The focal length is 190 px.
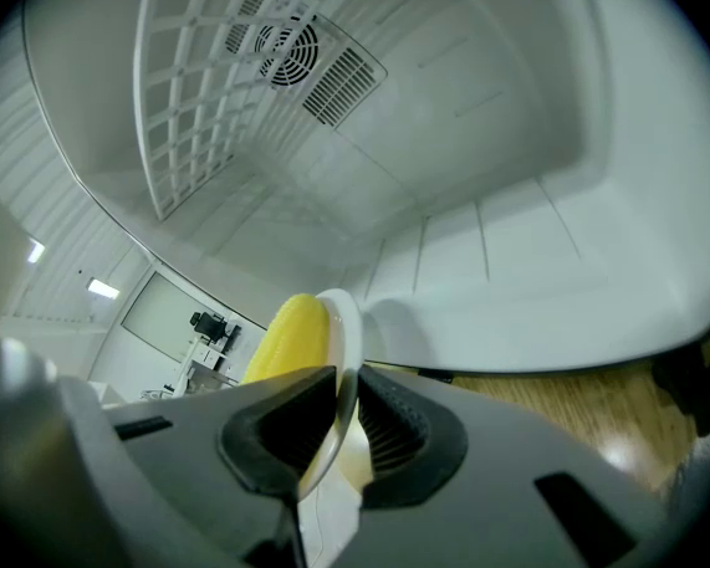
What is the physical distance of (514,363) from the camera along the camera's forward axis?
3.33 inches

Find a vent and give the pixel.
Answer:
(295, 54)

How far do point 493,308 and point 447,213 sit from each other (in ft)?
0.408

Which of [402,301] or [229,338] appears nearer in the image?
[402,301]

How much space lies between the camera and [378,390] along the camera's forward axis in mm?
84

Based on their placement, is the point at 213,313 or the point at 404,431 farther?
the point at 213,313

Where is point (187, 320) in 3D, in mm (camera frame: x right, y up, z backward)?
(-3994, -882, -3538)

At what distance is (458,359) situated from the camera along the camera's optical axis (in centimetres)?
11.0

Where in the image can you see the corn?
[284, 334]

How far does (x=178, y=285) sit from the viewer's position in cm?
349.5

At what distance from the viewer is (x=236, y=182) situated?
231mm

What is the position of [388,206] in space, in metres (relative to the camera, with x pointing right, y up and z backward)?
(0.050, 0.113, -0.262)

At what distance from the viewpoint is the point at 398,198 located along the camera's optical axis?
0.244 m

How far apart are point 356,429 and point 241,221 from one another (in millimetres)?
301

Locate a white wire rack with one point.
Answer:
[199, 91]

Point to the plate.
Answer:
(345, 337)

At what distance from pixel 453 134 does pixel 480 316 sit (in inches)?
7.22

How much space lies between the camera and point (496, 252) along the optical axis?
125 mm

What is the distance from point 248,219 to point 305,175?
10.9 centimetres

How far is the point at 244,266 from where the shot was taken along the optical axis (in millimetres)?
227

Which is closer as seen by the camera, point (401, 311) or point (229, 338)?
point (401, 311)
